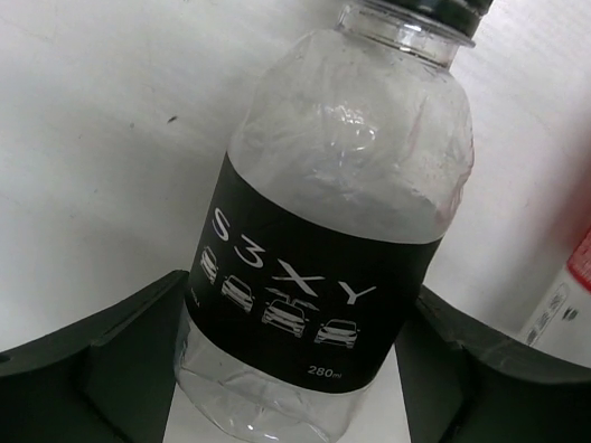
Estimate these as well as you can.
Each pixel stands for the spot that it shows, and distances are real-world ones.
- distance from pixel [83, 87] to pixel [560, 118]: 15 cm
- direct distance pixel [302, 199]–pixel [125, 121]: 7 cm
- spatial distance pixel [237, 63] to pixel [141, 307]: 8 cm
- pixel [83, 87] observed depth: 14 cm
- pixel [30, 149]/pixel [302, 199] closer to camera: pixel [302, 199]
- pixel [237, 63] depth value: 13 cm
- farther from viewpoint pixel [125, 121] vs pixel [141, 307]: pixel [125, 121]
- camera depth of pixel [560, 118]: 14 cm
